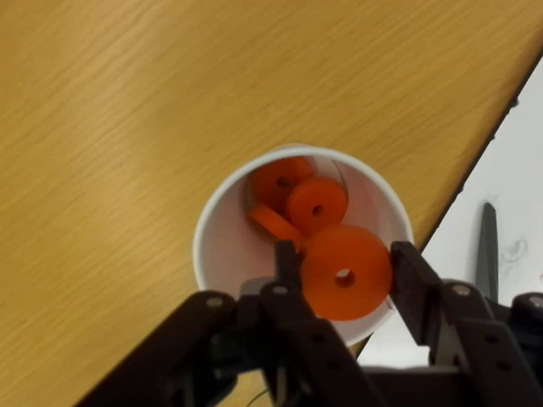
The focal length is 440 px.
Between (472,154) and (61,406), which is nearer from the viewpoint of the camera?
(472,154)

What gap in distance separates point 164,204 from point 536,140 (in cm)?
22.6

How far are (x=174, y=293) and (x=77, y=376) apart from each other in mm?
102

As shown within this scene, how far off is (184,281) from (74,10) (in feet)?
0.579

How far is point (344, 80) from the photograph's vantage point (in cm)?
25.6

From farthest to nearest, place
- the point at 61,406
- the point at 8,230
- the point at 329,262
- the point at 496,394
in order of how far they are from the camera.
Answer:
the point at 61,406 > the point at 8,230 > the point at 329,262 > the point at 496,394

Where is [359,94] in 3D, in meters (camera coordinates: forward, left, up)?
(0.258, -0.051, 0.063)

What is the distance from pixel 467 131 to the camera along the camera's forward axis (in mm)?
263

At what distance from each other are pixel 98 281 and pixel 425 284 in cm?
23.4

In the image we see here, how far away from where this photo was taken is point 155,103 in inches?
10.35

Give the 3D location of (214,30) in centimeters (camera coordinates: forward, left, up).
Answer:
(25.0, 3.2, 9.8)

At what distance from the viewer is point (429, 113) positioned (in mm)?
260

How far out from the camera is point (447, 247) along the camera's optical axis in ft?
0.919

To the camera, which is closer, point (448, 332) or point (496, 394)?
point (496, 394)

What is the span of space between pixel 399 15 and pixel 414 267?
162 mm

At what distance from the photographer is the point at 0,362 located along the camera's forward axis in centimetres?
31.7

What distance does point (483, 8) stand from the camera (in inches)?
9.57

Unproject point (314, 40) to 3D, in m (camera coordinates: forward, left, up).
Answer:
(0.250, -0.024, 0.092)

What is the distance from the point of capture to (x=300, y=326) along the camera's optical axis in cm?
10.1

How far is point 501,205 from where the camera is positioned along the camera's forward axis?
271 mm

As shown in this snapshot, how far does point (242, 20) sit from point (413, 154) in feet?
0.415

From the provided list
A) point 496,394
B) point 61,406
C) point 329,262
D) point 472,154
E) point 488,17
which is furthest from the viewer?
point 61,406
